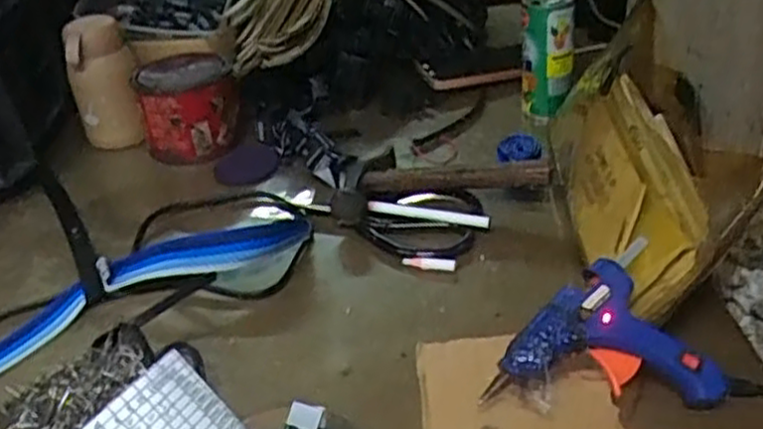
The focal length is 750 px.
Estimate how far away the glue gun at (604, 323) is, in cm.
46.9
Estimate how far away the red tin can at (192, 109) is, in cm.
79.5
